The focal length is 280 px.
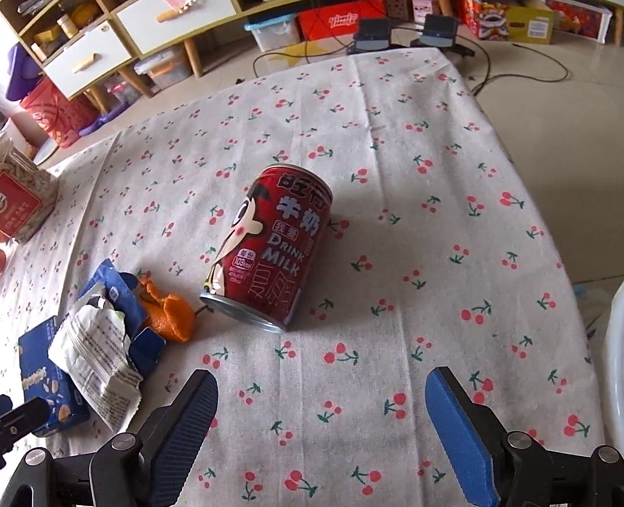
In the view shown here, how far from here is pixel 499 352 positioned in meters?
0.15

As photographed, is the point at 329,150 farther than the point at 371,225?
Yes

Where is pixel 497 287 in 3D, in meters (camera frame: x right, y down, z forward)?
(0.105, 0.018, 0.163)

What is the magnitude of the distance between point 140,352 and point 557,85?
1.04 meters

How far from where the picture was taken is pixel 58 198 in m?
0.33

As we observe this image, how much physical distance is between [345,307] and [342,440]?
74mm

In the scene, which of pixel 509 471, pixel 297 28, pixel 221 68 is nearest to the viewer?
pixel 509 471

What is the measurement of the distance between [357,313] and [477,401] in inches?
3.21

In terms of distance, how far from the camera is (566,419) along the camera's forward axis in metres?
0.12

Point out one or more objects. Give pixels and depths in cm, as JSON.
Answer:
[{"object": "orange peel", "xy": [168, 314], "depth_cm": 18.1}, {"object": "red milk can", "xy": [272, 247], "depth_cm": 16.1}]

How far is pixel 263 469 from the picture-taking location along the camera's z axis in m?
0.15

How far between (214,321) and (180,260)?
0.06 m

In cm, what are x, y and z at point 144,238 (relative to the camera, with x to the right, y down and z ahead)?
(-14.0, -1.5, 24.7)

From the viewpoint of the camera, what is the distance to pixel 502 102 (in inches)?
23.98

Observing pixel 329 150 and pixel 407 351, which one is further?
pixel 329 150

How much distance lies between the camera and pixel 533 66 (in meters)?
0.66

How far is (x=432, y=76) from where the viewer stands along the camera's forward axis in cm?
26.3

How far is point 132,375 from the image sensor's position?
17.2 centimetres
